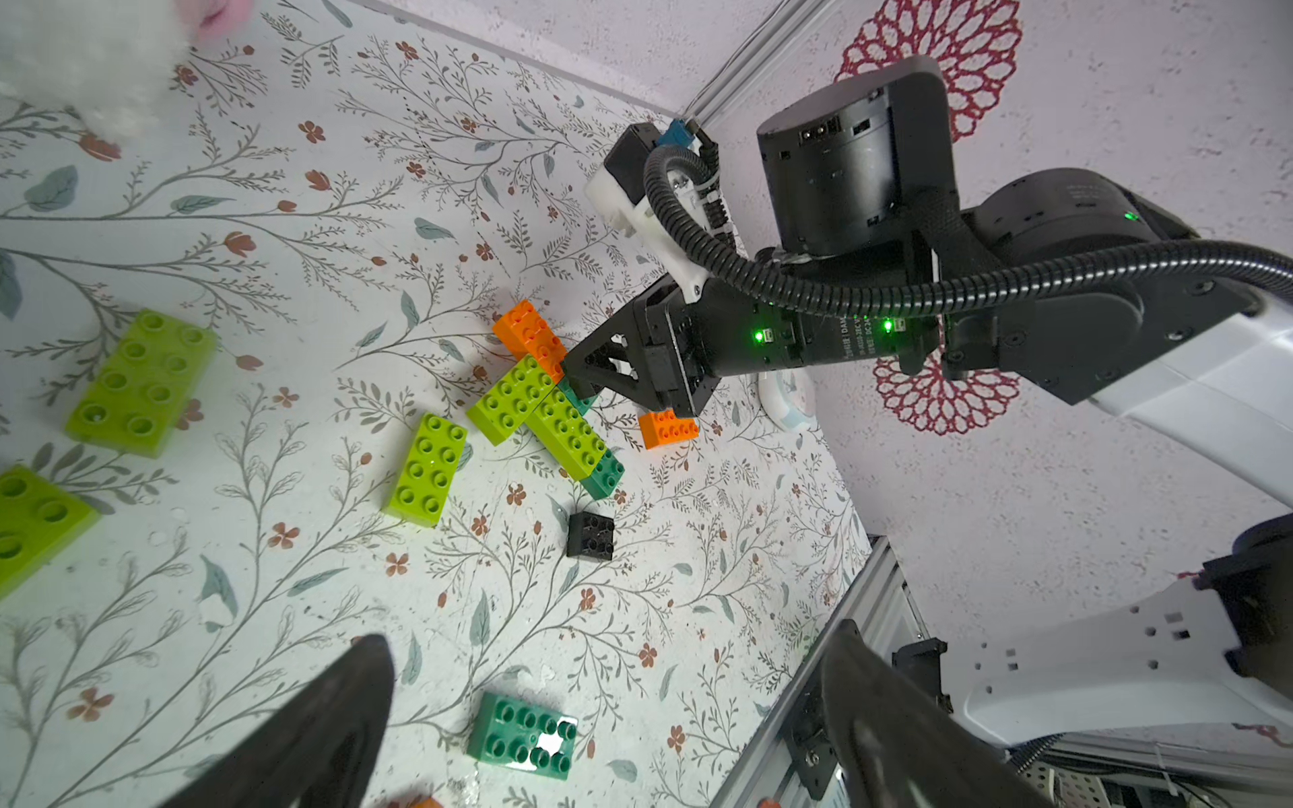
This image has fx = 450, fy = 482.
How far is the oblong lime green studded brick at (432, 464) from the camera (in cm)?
27.3
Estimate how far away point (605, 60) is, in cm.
64.9
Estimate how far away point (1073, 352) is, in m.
0.193
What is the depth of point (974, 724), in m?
0.388
